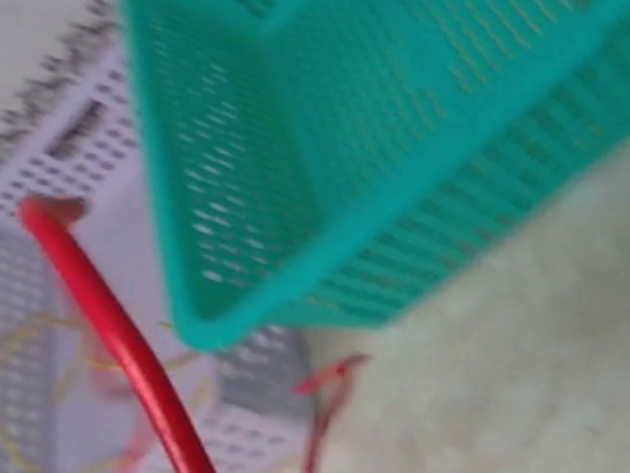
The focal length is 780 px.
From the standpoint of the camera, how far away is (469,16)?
17.03 inches

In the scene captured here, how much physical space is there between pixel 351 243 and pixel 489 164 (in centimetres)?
6.2

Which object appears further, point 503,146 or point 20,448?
point 20,448

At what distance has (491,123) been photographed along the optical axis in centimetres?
25.5

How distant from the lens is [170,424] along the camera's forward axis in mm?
64

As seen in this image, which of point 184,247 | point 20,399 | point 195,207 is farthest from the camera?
point 20,399

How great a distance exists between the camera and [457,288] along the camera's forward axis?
369 mm

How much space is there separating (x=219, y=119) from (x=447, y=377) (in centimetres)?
20.9

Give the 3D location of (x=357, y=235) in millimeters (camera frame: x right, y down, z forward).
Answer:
(15, 0, 276)

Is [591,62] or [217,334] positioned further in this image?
[217,334]

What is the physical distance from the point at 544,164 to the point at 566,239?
4.2 centimetres

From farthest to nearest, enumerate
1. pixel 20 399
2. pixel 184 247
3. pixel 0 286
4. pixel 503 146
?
1. pixel 0 286
2. pixel 20 399
3. pixel 184 247
4. pixel 503 146

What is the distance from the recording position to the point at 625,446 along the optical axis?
11.32 inches

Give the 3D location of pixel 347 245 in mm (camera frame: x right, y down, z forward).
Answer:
(11, 3, 277)

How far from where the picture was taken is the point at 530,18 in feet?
1.31

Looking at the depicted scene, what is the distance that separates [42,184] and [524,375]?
1.464 feet

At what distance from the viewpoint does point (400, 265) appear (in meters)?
0.33

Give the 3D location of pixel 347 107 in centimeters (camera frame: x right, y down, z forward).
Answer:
(1.9, -7.8, 47.5)

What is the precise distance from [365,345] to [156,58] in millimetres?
219

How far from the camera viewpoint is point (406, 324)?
38.2 cm

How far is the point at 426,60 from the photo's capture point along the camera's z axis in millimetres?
444

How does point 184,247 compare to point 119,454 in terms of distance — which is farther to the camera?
point 119,454

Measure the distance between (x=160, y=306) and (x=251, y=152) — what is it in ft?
0.47
